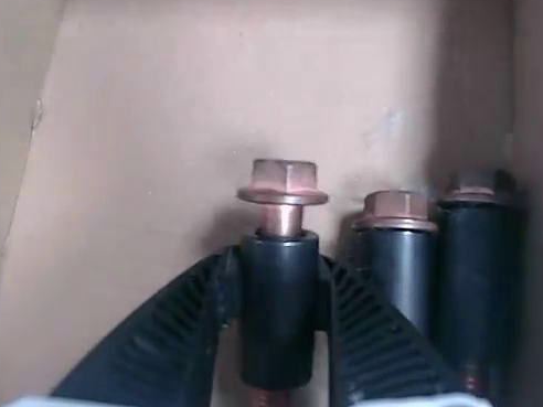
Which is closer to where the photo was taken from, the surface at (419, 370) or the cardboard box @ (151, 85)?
the surface at (419, 370)
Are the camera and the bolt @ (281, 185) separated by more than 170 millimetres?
no
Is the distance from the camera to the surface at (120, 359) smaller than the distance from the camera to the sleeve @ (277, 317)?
yes
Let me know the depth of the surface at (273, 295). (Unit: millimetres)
~113 millimetres
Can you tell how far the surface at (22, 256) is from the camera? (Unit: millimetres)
~148 millimetres
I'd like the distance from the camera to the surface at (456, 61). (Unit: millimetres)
~141 millimetres
